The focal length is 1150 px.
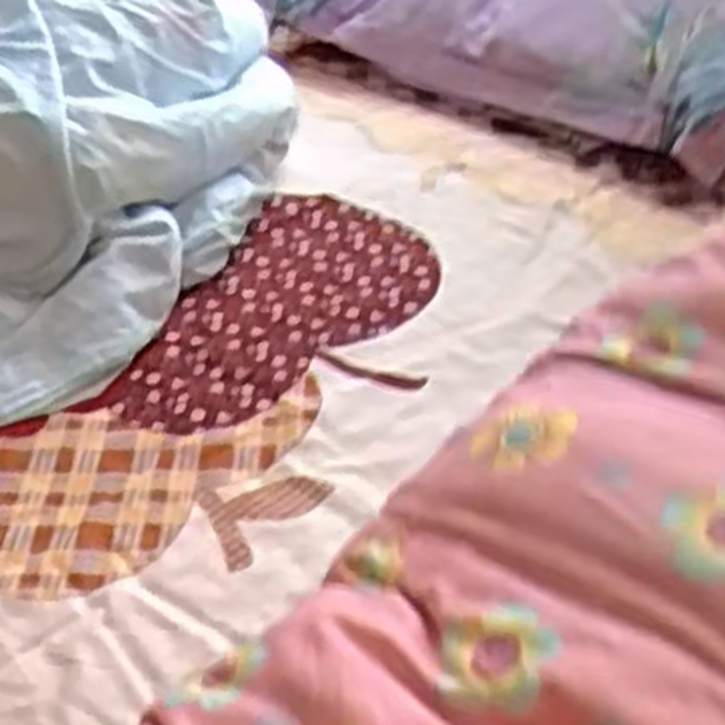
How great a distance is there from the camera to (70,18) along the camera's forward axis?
114.8 cm

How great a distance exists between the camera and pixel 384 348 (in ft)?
3.626

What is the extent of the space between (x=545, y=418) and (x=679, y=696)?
6.45 inches

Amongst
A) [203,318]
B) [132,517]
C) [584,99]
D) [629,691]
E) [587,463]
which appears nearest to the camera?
[629,691]

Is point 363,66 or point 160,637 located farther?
point 363,66

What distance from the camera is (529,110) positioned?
4.717 feet

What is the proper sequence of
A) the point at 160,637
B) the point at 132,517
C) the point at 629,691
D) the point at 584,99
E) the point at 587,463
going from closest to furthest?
1. the point at 629,691
2. the point at 587,463
3. the point at 160,637
4. the point at 132,517
5. the point at 584,99

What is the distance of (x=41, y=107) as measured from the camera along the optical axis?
107.0cm

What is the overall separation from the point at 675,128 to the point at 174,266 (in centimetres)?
63.5

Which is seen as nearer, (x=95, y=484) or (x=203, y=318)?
(x=95, y=484)

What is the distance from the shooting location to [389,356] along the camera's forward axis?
109.5 centimetres

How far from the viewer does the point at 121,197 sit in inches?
42.03

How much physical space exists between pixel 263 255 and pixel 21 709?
0.570 metres

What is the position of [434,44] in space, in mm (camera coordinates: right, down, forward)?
(88, -399, 1435)

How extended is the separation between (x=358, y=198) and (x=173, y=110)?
261mm

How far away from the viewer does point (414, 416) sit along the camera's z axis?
103.6 centimetres

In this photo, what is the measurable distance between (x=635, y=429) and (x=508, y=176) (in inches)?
34.87

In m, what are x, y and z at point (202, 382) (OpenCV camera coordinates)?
(-0.150, 0.018, 1.060)

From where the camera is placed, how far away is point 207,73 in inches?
50.40

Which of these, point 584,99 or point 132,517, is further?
point 584,99

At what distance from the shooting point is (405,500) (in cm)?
57.7

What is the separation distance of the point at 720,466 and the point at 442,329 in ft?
2.108

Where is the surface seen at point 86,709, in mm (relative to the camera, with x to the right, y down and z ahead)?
(-190, 239, 783)
